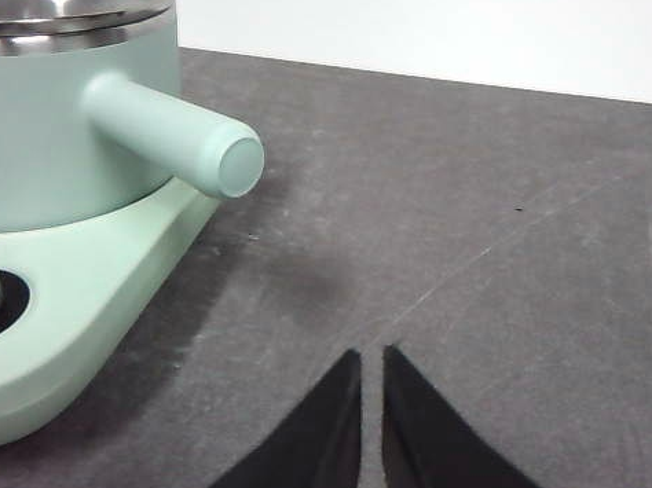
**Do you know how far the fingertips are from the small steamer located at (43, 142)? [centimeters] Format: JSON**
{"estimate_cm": 21.1}

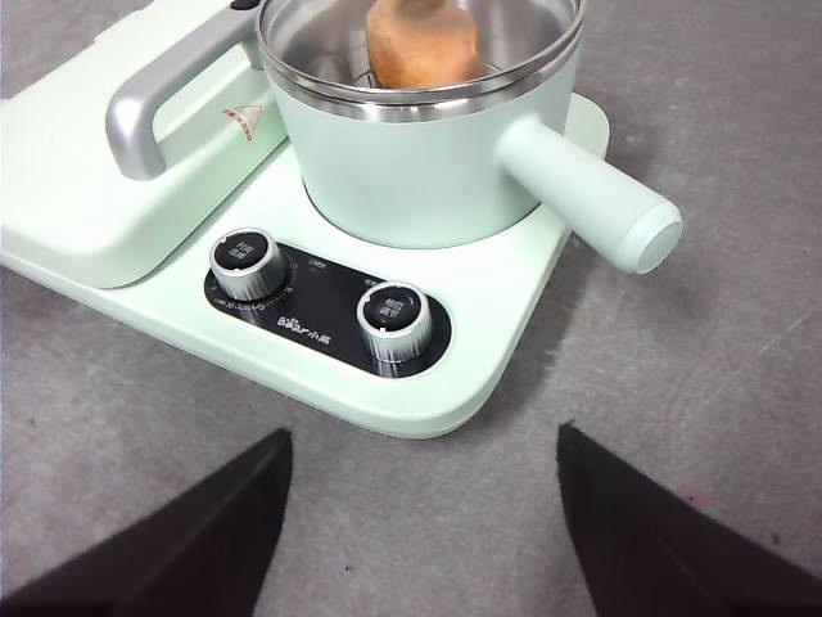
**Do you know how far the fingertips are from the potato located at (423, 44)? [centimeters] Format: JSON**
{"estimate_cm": 22.0}

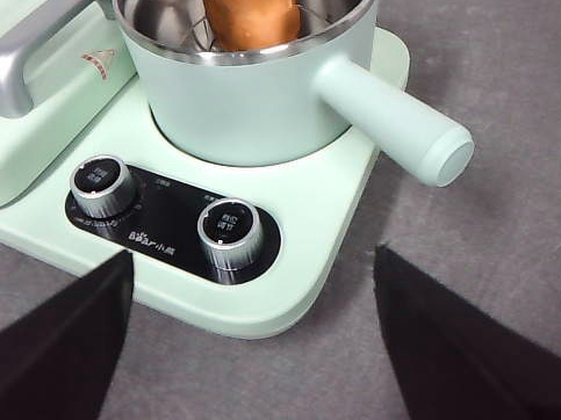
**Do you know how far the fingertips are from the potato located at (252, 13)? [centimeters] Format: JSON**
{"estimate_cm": 20.4}

